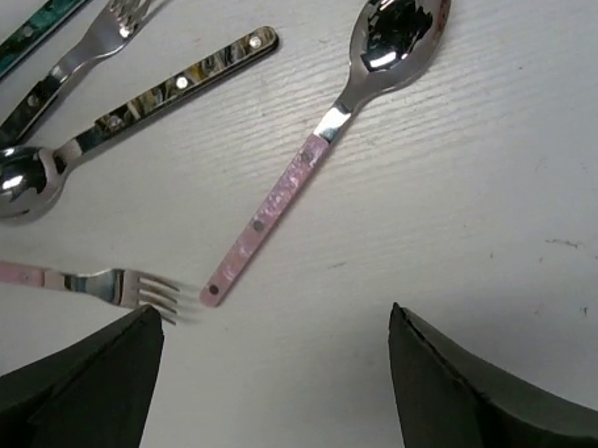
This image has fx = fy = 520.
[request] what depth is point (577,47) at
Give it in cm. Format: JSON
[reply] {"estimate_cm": 25.6}
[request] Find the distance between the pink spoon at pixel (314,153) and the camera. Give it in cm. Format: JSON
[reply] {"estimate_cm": 27.5}
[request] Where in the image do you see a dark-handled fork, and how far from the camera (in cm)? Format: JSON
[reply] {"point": [74, 51], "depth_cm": 31.0}
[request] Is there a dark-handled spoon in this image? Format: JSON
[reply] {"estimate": true}
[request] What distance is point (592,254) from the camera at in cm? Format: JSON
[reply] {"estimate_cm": 25.7}
